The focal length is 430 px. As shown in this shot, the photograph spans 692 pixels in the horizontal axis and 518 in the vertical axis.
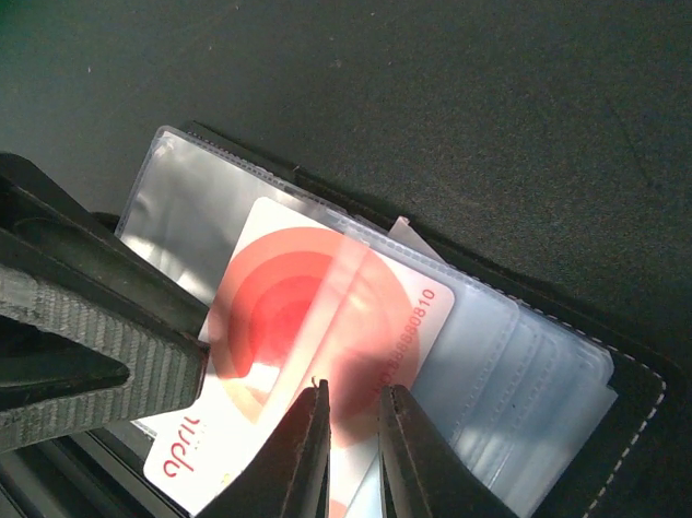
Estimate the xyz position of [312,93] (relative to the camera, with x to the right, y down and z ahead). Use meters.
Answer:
(-0.010, -0.049, 0.126)

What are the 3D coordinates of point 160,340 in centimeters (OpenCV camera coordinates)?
(-4.1, 1.8, 9.3)

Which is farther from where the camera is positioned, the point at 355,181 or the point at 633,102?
the point at 355,181

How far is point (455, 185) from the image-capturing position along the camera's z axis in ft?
0.338

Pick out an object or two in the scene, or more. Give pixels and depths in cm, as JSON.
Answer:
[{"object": "card holder", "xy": [520, 357], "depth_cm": 8.4}, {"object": "credit card", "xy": [291, 302], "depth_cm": 10.2}]

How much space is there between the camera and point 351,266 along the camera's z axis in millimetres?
97

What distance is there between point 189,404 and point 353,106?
88 millimetres

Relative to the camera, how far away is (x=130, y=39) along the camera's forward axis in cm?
17.4

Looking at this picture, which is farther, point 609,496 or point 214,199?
point 214,199

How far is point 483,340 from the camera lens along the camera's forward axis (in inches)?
3.44

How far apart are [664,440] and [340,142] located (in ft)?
0.326

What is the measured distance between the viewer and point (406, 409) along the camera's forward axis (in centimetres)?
7.8

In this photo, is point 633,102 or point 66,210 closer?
point 633,102

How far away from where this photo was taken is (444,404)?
0.090 m

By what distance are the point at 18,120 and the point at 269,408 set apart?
21.9 centimetres

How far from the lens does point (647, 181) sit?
0.276 ft

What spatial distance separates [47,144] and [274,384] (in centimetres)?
18.1

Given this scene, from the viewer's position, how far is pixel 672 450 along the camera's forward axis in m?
0.079
